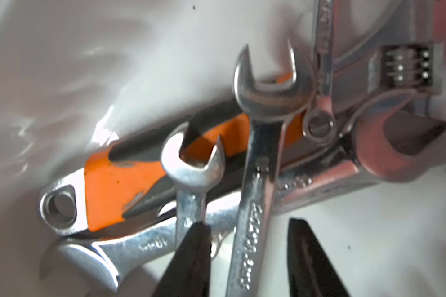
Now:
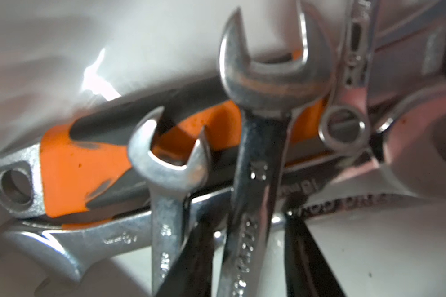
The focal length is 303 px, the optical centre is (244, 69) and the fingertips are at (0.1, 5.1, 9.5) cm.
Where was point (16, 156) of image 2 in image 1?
[62, 181]
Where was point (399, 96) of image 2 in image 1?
[356, 104]
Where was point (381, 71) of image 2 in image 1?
[340, 87]
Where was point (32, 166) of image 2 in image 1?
[76, 188]
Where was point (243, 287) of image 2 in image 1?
[250, 265]
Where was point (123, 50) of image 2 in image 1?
[148, 79]
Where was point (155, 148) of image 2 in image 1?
[182, 156]
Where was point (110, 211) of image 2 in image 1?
[142, 220]
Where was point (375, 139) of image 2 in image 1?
[344, 137]
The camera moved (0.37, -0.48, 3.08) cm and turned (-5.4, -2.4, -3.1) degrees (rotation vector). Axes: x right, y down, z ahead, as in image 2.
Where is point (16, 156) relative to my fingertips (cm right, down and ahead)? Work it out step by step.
Same point in image 1: (62, 181)
Lens distortion: small
Without the rotation = (62, 181) rotated by (5.4, 2.4, 3.1) degrees = (79, 138)
Parallax in x = 79 − 16 = 63 px
Pixels from centre = 79 − 244 = -165 px
Depth = (focal length × move right − pixels from centre × move ahead) / parallax = (303 × 0.37 − (-165) × 3.08) / 63 = (112.11 − (-508.2)) / 63 = 620.31 / 63 = 9.8 cm
Right of the camera ≈ -7.4 cm
Down from the camera ≈ 2.6 cm
Offset = (right, down, depth) − fingertips = (-7.4, 2.6, 9.8) − (0.1, 5.1, 9.5) = (-7.5, -2.5, 0.3) cm
Would closing now pinch that exact spot? no
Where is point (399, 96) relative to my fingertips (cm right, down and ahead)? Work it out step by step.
Same point in image 1: (356, 104)
Lens distortion: small
Without the rotation = (356, 104) rotated by (5.4, 2.4, 3.1) degrees = (368, 82)
Parallax in x = 368 − 399 = -31 px
Pixels from centre = 368 − 244 = 124 px
Depth = (focal length × move right − pixels from centre × move ahead) / parallax = (303 × 0.37 − 124 × 3.08) / (-31) = (112.11 − 381.92) / (-31) = -269.81 / (-31) = 8.7 cm
Right of the camera = (x − centre x) × depth / focal length = (399 − 244) × 8.7 / 303 = 4.5 cm
Down from the camera = (y − centre y) × depth / focal length = (96 − 69) × 8.7 / 303 = 0.8 cm
Offset = (right, down, depth) − fingertips = (4.5, 0.8, 8.7) − (0.1, 5.1, 9.5) = (4.4, -4.3, -0.8) cm
Would closing now pinch that exact spot? no
